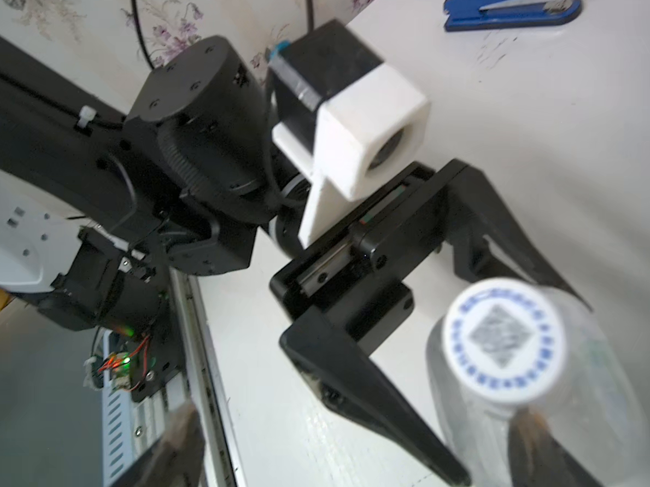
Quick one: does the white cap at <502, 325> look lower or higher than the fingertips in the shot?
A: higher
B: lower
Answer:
A
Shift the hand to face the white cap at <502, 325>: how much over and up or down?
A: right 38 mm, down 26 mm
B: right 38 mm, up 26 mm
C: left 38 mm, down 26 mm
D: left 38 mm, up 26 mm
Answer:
B
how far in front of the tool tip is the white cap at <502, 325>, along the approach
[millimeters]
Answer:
9 mm.
